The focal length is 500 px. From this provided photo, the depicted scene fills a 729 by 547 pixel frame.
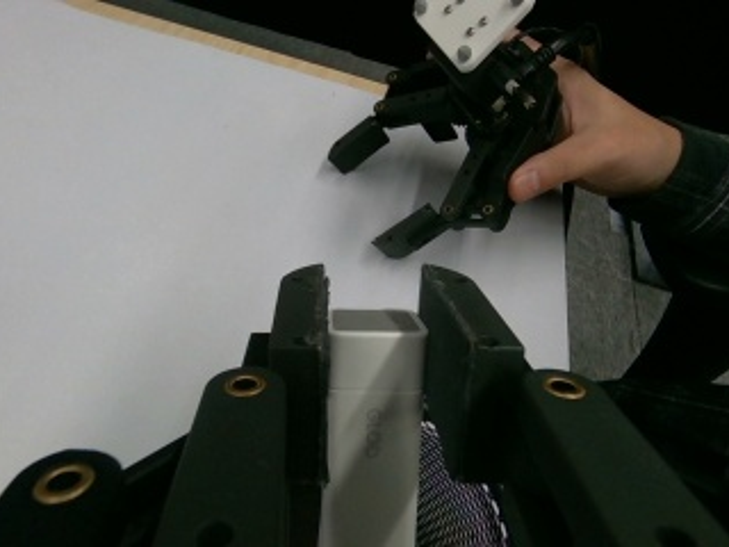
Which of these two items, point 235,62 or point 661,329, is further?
point 661,329

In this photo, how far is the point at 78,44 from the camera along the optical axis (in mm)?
375

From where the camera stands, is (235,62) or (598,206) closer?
(235,62)

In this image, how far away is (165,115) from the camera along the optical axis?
34.6 cm

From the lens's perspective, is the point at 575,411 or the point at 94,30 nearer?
the point at 575,411

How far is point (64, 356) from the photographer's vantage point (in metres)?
0.229

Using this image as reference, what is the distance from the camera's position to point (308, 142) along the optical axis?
358 millimetres

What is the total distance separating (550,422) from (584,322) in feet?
3.879

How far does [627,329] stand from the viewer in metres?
1.163

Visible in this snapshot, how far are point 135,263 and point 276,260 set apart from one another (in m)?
0.079

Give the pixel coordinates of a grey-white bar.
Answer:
[372,399]

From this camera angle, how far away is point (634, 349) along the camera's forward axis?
1134 mm

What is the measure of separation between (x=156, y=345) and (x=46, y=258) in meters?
0.084

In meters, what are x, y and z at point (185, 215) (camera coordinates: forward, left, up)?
(0.296, 0.110, 0.036)

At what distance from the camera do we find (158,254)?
27.5 cm

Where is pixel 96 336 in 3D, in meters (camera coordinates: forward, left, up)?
(0.239, 0.135, -0.032)

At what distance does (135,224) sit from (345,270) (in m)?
0.127

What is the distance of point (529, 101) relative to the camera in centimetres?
24.3
